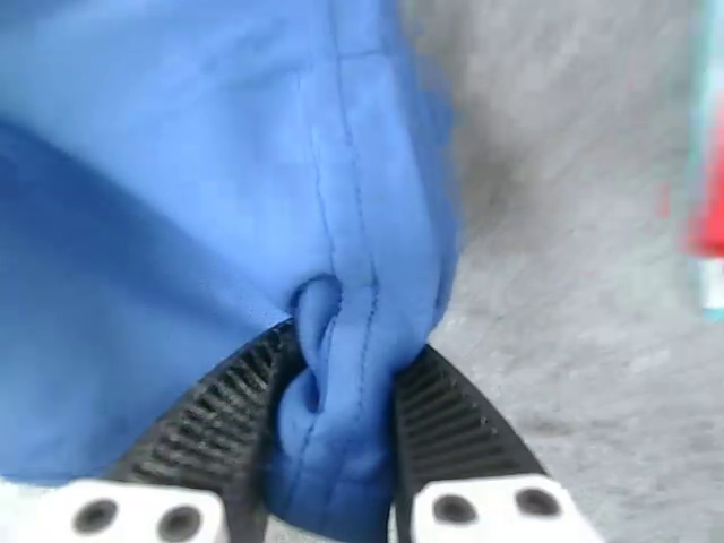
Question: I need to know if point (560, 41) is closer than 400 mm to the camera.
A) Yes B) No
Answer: A)

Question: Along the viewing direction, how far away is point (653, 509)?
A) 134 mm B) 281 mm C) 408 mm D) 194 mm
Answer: D)

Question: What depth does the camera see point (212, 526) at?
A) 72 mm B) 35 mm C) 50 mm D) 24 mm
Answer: A)

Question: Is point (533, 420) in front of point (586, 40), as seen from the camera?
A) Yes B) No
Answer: B)

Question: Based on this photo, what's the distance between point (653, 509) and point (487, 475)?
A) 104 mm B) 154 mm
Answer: B)

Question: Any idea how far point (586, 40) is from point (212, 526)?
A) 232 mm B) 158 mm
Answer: B)

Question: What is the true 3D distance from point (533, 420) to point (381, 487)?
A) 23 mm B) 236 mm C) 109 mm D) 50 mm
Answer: C)

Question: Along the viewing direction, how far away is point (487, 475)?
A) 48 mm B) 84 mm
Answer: B)

